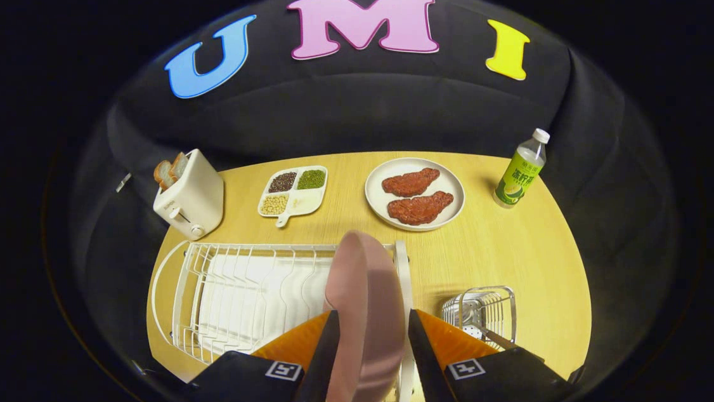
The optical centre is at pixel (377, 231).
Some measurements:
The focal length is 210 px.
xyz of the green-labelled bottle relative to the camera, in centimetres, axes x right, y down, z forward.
[26.4, -14.0, 27.5]
